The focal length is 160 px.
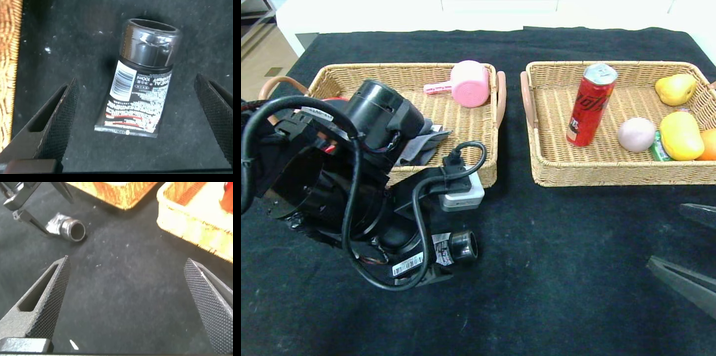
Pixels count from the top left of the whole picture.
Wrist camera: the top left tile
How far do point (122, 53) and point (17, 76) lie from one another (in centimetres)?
12.2

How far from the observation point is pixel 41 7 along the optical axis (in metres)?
0.146

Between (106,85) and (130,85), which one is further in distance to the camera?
(106,85)

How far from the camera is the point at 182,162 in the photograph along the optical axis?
0.203m

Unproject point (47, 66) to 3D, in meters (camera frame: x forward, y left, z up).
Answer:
(0.166, 0.071, 0.022)

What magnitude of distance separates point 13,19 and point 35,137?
0.394 feet

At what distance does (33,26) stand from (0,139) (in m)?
0.134

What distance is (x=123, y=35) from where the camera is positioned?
122 millimetres

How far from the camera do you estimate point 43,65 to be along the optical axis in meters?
0.166

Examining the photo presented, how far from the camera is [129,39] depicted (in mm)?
115

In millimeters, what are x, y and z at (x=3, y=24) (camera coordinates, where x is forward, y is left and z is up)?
(135, 94, 52)

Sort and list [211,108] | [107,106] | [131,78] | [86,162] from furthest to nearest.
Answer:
[86,162] → [107,106] → [131,78] → [211,108]

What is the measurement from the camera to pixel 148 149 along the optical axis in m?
0.198

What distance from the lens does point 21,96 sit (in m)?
0.182

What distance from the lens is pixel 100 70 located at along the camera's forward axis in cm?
16.4

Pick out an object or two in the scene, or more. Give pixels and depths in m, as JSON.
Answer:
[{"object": "black tube", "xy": [138, 82], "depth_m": 0.128}]

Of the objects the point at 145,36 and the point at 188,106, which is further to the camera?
the point at 188,106
